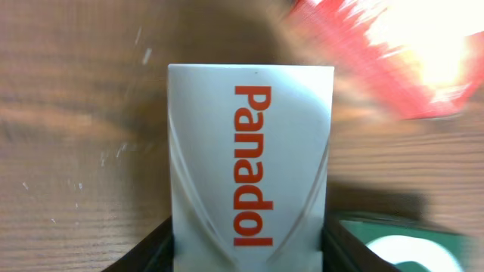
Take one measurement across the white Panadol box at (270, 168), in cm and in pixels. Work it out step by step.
Actual size ≈ 4.6 cm
Edges: (171, 168), (326, 168)
Size in the image = 326 − 171 = 155 px
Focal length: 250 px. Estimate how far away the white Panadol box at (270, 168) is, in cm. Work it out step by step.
Depth = focal length × actual size ÷ size in the image = 250 × 4.6 ÷ 155 = 7.4 cm
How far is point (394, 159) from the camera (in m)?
0.14
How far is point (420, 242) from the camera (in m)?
0.11
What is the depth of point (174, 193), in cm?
7.2
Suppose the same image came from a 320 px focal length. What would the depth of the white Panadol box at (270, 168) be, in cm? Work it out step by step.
Depth = focal length × actual size ÷ size in the image = 320 × 4.6 ÷ 155 = 9.5 cm
